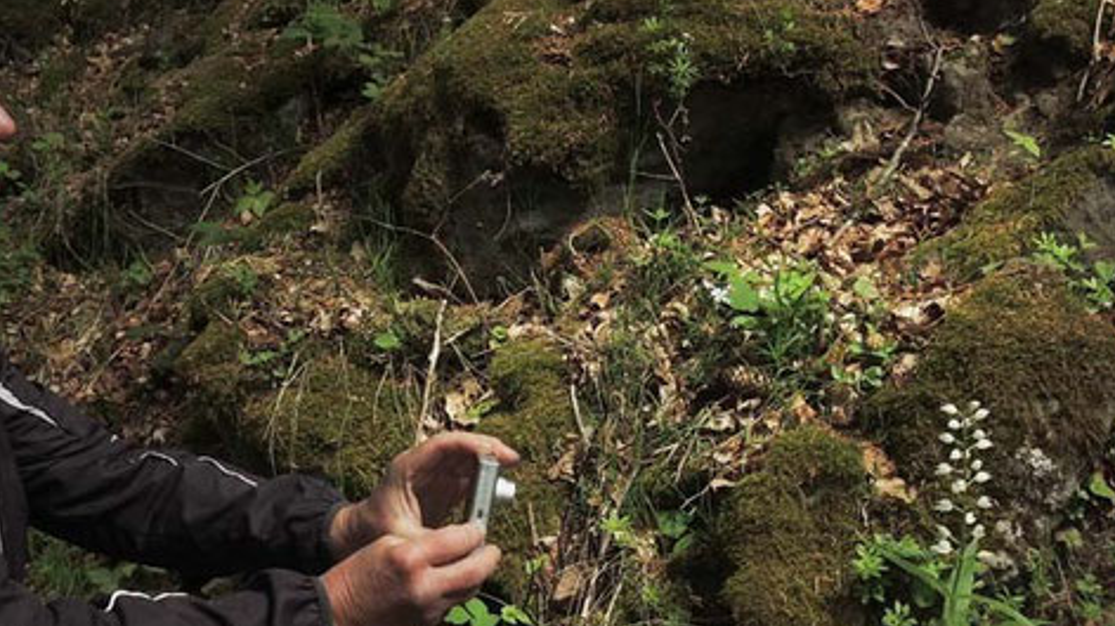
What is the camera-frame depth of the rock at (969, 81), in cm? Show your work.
Edge pixels: (965, 42), (965, 116)
Real size parallel to the image plane ≈ 27.5 cm
Size in the image = 116 - 42 = 74 px
Focal length ≈ 1260 px
Depth = focal length × real size / size in the image = 1260 × 27.5 / 74 = 468.2 cm
